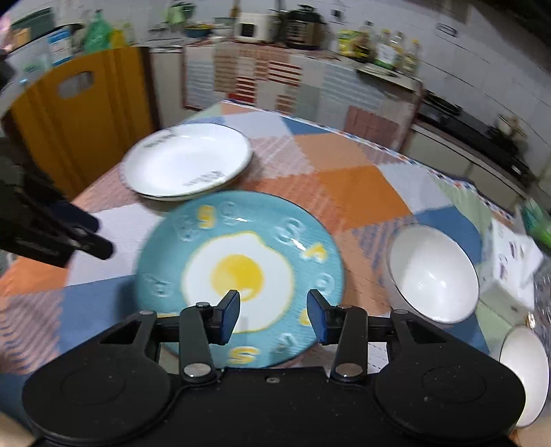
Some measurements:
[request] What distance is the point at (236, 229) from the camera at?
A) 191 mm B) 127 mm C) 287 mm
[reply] C
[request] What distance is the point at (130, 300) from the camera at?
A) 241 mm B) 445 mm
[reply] A
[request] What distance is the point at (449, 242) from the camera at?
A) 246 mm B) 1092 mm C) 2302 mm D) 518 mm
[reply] A
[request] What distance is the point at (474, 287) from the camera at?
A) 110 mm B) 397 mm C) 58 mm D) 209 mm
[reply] D
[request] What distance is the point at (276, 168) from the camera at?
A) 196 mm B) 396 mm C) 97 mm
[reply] B
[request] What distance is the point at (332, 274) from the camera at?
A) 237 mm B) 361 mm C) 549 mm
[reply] A
